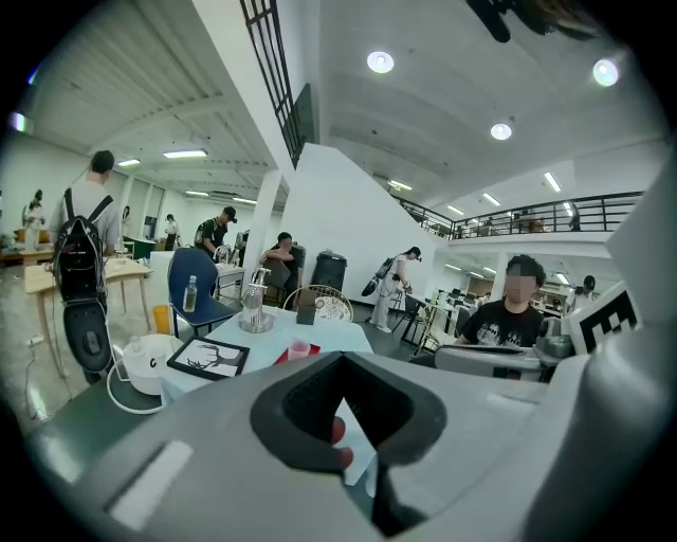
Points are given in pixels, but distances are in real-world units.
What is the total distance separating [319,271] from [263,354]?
7.805 ft

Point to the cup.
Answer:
[300, 348]

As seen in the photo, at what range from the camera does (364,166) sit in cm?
527.7

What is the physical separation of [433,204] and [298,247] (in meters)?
4.756

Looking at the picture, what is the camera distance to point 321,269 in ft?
9.193

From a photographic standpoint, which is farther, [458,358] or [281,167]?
[281,167]

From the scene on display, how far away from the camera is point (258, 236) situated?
2481mm

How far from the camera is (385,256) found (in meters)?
3.456

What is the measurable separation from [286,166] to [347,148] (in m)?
3.352

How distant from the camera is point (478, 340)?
759 millimetres

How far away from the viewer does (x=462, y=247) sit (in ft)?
13.369

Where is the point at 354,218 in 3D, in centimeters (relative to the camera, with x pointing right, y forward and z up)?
(31.6, 333.0, 116.8)

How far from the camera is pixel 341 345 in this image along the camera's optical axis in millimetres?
614

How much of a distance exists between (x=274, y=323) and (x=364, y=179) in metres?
3.646

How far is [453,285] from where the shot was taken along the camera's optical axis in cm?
489.6

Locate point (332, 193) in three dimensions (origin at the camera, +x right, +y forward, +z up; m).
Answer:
(-0.164, 3.258, 1.731)

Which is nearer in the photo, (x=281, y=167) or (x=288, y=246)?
(x=288, y=246)

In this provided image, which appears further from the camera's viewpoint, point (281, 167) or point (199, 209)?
point (199, 209)
